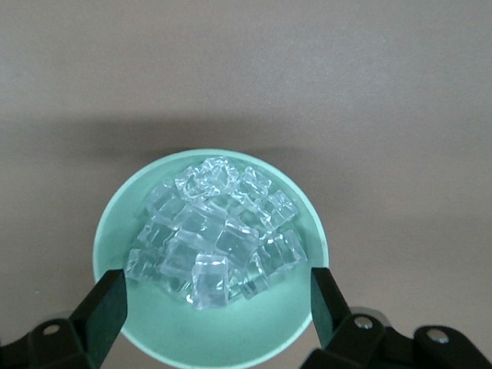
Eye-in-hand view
How far is it from the fingertips to the ice @ (213, 236)? (in cm) Tell me briefly.
Around 6.1 centimeters, I'd say.
